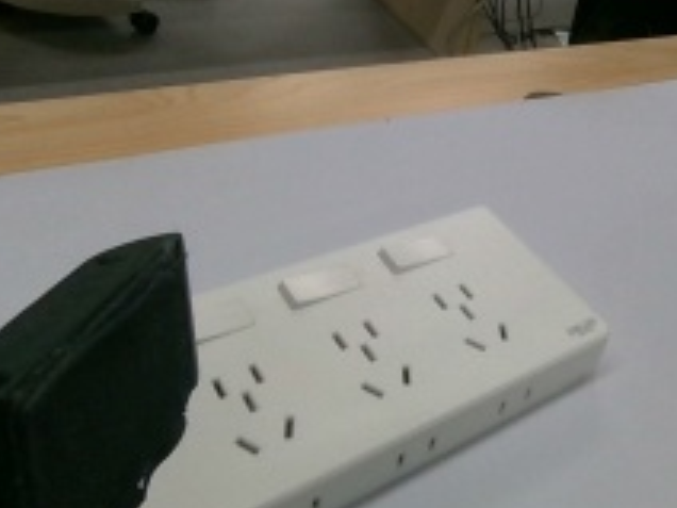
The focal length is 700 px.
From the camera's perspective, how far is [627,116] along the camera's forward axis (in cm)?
43.6

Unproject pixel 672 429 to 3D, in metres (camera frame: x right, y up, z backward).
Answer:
(0.130, -0.069, -0.260)

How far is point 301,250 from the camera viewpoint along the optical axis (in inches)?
12.56

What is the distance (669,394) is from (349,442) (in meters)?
0.141

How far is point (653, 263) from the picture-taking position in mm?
331

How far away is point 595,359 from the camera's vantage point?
26.9cm

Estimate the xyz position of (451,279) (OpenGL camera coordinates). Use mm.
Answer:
(46, -10, -276)

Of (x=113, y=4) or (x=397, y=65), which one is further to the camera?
(x=113, y=4)

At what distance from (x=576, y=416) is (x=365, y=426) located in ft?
0.300

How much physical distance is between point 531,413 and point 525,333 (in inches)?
1.23

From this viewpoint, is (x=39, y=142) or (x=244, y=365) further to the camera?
(x=39, y=142)

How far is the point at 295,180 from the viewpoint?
35.7 cm

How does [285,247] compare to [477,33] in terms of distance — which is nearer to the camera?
[285,247]

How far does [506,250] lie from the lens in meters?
0.291

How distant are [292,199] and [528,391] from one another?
0.498ft

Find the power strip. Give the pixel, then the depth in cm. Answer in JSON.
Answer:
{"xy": [384, 381], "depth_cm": 23.7}

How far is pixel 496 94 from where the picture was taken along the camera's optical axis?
1.597 ft

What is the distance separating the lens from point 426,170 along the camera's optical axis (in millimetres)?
373
